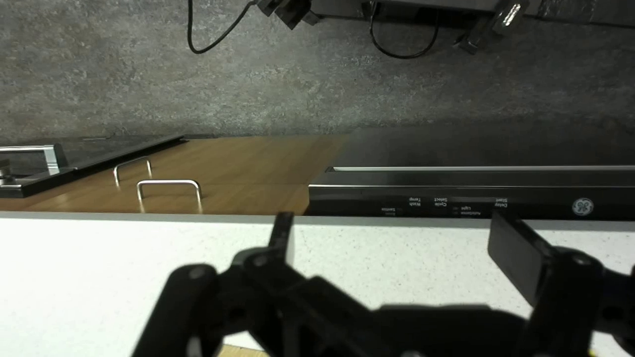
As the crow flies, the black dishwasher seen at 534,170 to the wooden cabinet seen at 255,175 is 467 mm.
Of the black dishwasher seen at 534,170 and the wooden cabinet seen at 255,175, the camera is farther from the wooden cabinet.
